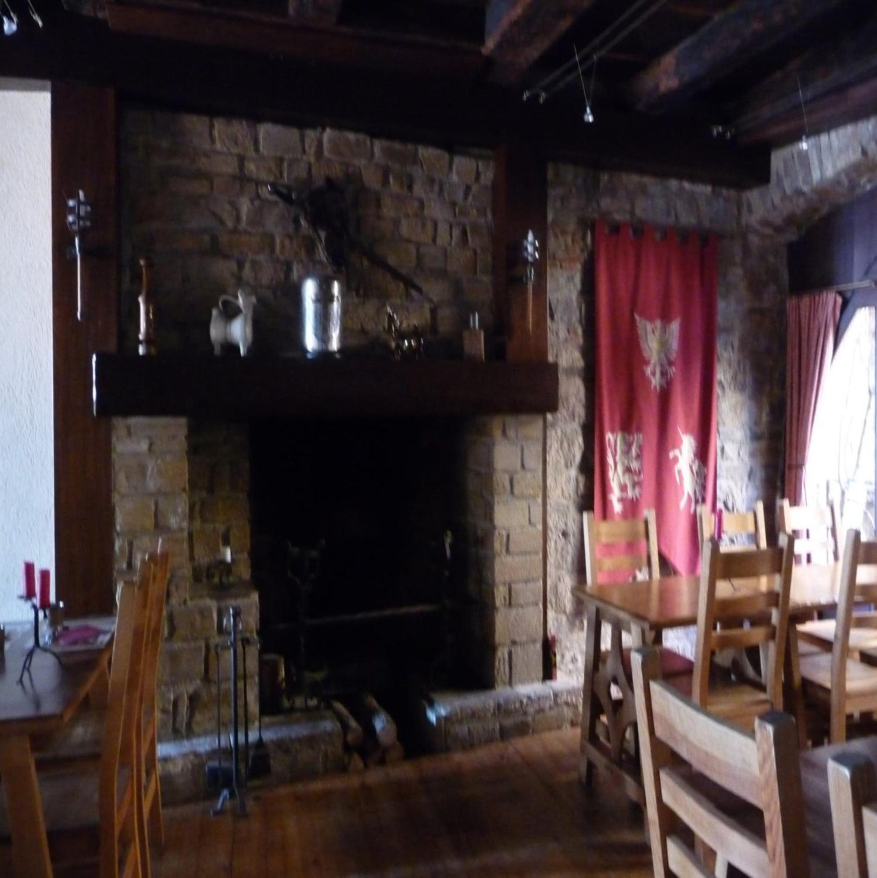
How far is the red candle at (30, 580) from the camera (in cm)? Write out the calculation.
Opposite edges: (29, 560), (29, 600)
True span ≈ 10.9 cm
Span in the image = 600 - 560 = 40 px
Focal length ≈ 750 px
Distance = focal length × true span / span in the image = 750 × 10.9 / 40 = 204.4 cm
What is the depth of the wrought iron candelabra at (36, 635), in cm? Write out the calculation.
Opposite edges: (26, 596), (21, 685)
True span ≈ 24.2 cm
Span in the image = √((26 - 21)² + (685 - 596)²) = 89 px
Distance = focal length × true span / span in the image = 750 × 24.2 / 89 = 203.9 cm
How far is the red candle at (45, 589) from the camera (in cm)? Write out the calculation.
Opposite edges: (44, 568), (44, 610)
True span ≈ 11.6 cm
Span in the image = 610 - 568 = 42 px
Distance = focal length × true span / span in the image = 750 × 11.6 / 42 = 207.1 cm
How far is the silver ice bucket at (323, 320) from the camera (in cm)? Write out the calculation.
Opposite edges: (318, 274), (318, 354)
True span ≈ 31.4 cm
Span in the image = 354 - 274 = 80 px
Distance = focal length × true span / span in the image = 750 × 31.4 / 80 = 294.4 cm
